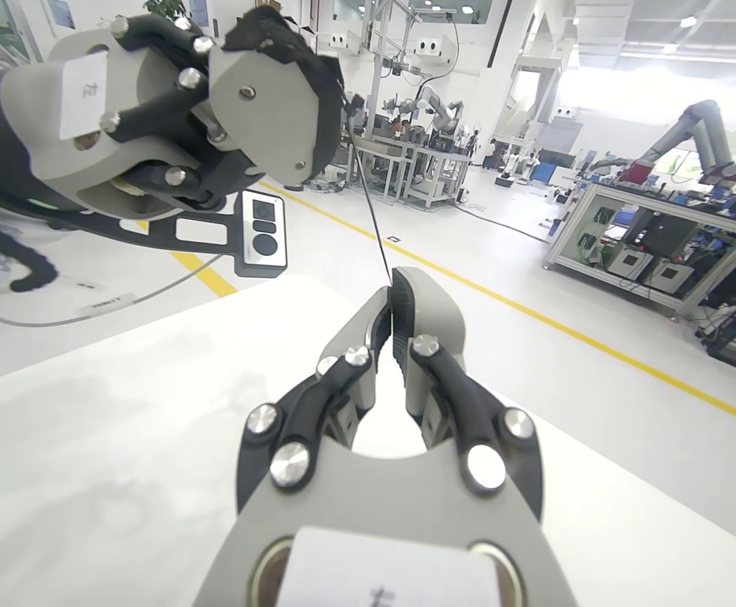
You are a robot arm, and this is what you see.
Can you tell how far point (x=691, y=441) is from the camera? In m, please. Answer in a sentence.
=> Point (x=691, y=441) sits 1.270 m from the camera.
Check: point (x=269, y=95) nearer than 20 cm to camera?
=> Yes.
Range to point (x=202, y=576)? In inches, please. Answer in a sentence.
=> The z-distance from the camera to point (x=202, y=576) is 8.0 in.
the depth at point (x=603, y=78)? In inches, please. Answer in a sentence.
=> Point (x=603, y=78) appears at a camera distance of 205.3 in.
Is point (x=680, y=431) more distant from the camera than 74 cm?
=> Yes.
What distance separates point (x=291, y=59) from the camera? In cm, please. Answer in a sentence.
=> In camera coordinates, point (x=291, y=59) has a depth of 9.8 cm.
